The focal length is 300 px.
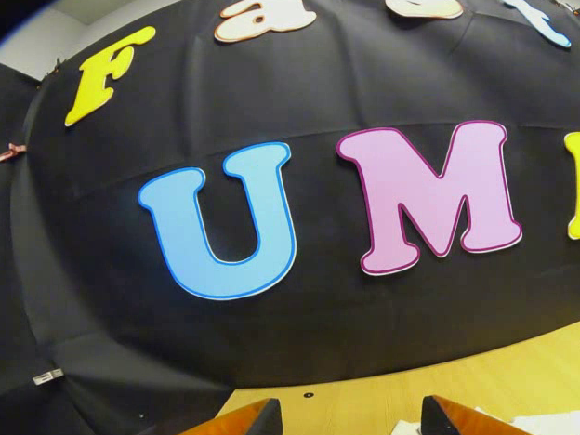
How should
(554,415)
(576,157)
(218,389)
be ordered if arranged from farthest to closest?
(218,389), (576,157), (554,415)

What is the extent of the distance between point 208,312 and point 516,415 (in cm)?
68.1

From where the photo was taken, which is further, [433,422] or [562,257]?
[562,257]

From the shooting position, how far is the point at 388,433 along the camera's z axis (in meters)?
0.390

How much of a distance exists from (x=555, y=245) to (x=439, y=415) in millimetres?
668

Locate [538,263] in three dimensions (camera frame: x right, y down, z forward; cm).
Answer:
(55.7, 9.2, 49.4)

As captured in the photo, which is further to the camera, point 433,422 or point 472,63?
point 472,63

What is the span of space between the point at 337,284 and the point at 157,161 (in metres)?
0.487

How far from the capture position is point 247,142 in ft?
1.878

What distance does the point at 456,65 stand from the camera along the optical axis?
51.1 cm

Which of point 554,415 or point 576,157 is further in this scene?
point 576,157

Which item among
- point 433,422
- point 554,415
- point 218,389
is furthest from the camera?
point 218,389

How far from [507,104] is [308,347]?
769 mm

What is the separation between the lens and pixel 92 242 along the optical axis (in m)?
0.627

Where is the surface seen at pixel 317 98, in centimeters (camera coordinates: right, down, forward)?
(4.3, -27.3, 55.8)

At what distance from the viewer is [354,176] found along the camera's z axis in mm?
554

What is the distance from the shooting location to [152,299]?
624mm

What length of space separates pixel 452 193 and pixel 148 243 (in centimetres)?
64.4

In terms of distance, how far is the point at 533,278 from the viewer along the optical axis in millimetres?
498

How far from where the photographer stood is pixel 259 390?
2.138 feet

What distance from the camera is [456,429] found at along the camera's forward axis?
0.233 ft

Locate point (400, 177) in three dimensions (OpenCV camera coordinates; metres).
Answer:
(0.204, -0.091, 0.535)

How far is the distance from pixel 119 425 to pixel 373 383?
28.46 inches
